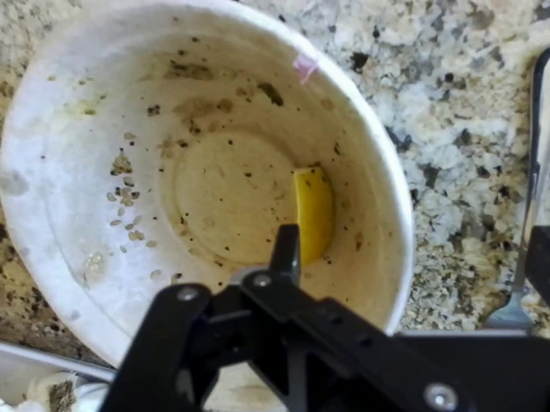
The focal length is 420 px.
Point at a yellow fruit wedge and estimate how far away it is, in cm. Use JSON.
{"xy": [313, 185], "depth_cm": 22.3}
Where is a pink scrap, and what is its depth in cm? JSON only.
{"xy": [305, 63], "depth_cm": 15.7}
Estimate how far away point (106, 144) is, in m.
0.234
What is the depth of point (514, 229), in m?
0.229
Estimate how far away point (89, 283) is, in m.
0.241
